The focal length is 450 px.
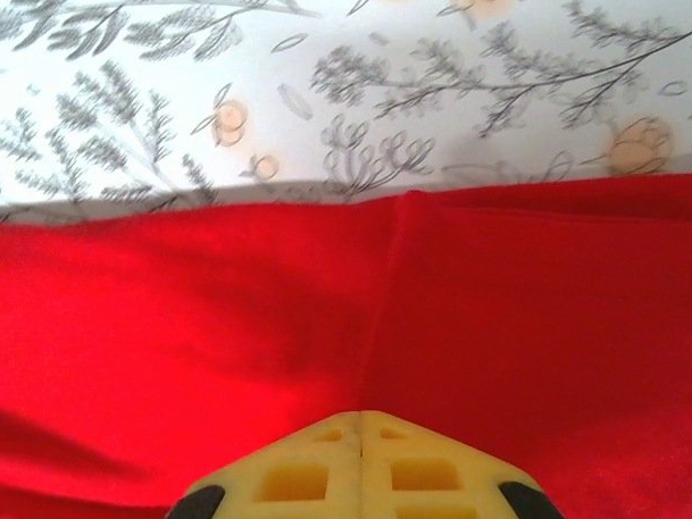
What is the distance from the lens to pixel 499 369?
13.7 cm

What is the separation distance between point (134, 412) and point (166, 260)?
5.6 cm

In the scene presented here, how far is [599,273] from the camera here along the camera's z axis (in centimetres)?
13.4

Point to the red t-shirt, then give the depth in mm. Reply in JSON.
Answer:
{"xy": [215, 321], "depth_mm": 140}

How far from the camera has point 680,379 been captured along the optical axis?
13.2cm

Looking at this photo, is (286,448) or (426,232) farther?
(426,232)

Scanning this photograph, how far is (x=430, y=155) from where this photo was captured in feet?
0.459

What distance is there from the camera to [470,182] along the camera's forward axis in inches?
5.49

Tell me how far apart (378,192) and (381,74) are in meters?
0.037

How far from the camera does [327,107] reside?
14.2cm

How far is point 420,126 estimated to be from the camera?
0.140 m

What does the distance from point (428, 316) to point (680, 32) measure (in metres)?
0.114

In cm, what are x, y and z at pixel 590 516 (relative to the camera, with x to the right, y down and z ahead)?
(7.7, 8.1, 13.6)

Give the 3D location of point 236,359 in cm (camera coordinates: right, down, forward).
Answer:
(-3.5, 3.2, 14.2)

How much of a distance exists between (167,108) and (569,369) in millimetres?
154

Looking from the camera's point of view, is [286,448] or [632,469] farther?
[632,469]

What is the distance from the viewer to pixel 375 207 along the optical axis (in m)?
0.139

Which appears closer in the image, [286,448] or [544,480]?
[286,448]
